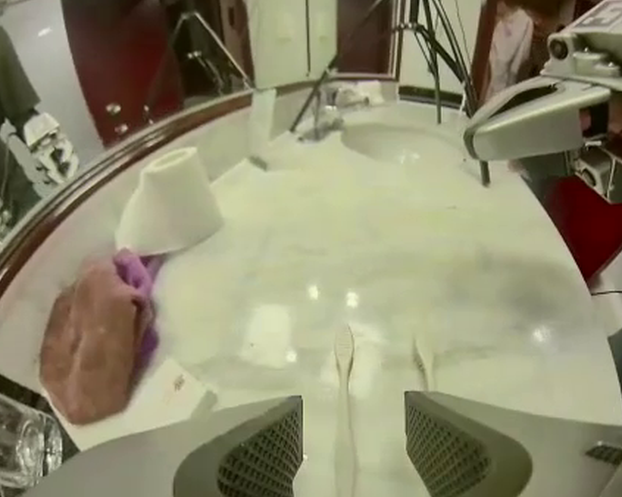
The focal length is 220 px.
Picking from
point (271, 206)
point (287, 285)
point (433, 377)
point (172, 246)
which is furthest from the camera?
point (271, 206)

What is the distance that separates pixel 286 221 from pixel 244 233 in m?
0.06

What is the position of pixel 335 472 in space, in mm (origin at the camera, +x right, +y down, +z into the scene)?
(10, 139, 96)

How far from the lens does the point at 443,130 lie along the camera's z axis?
2.137ft

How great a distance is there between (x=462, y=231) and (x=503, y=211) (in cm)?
12.1

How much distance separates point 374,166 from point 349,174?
61 millimetres

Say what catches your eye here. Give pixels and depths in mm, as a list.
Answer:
- slim white toothbrush [344,368]: 148 mm

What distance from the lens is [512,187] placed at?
1.108 ft

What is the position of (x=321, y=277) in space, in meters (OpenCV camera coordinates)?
(0.010, 0.028, 0.218)

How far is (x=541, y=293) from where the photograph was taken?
0.16 meters

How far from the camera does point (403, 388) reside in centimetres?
12.9

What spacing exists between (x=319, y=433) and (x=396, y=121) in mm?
893

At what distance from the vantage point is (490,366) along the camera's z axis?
0.12 metres

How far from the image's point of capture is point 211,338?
181 mm

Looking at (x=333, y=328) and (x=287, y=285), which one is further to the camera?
(x=287, y=285)

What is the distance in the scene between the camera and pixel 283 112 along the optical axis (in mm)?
572

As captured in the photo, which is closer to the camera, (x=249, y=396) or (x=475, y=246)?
(x=249, y=396)

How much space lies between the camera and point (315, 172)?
0.40 metres
